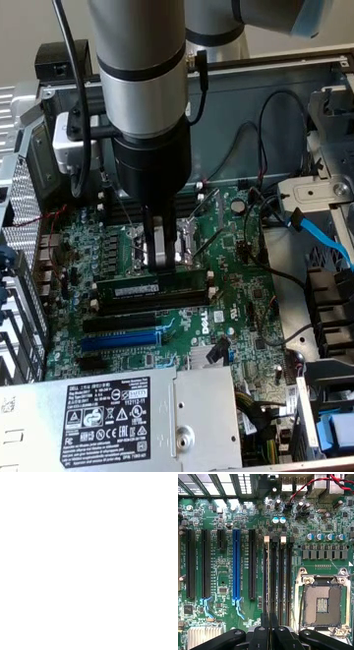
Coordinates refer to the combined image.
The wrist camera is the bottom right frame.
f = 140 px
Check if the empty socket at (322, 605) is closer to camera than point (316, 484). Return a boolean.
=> false
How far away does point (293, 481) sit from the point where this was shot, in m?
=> The estimated depth of point (293, 481) from the camera is 0.182 meters.
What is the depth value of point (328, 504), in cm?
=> Point (328, 504) has a depth from the camera of 19.8 centimeters.
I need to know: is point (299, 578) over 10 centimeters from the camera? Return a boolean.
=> true
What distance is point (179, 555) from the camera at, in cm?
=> Point (179, 555) sits 18.3 centimeters from the camera.
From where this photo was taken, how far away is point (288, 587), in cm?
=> The camera is separated from point (288, 587) by 19.5 centimeters.
